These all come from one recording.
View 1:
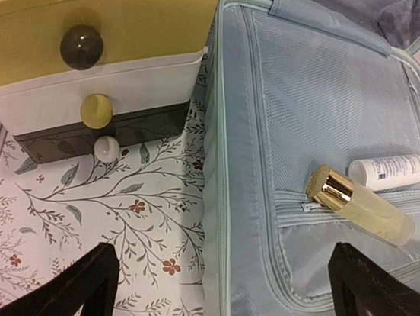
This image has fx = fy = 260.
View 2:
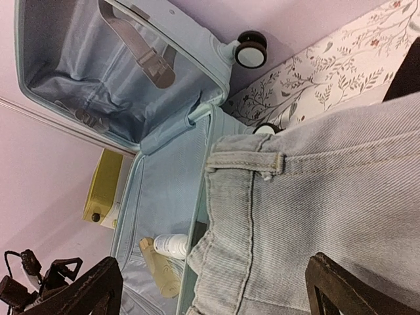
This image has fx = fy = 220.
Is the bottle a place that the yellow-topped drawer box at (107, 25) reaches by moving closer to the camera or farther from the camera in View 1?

farther

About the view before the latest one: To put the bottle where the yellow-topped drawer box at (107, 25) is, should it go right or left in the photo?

left

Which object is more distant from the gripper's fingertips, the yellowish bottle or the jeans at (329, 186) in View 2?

yellowish bottle

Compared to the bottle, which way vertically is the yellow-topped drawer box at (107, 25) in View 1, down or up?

up

